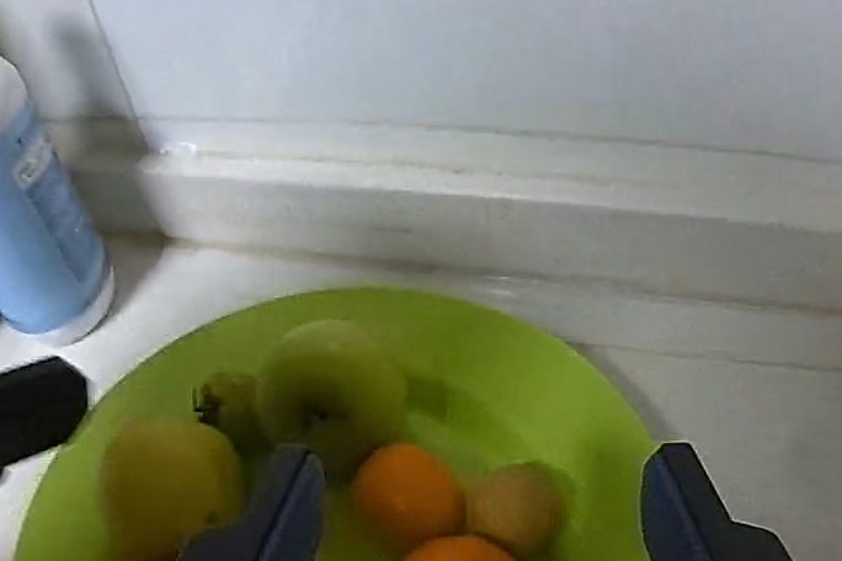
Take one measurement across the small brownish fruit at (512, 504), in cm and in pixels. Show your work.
Real size ≈ 3.0 cm
Edges: (468, 482), (559, 528)
Apparent size = √((559 - 468)² + (528 - 482)²) = 102 px
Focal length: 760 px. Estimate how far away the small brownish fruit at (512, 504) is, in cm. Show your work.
Depth = focal length × real size / apparent size = 760 × 3.0 / 102 = 22.4 cm
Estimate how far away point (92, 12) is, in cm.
28.5
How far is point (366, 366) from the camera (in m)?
0.228
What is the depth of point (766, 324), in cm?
28.4
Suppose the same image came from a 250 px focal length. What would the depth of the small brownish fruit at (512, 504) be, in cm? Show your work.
Depth = focal length × real size / apparent size = 250 × 3.0 / 102 = 7.4 cm
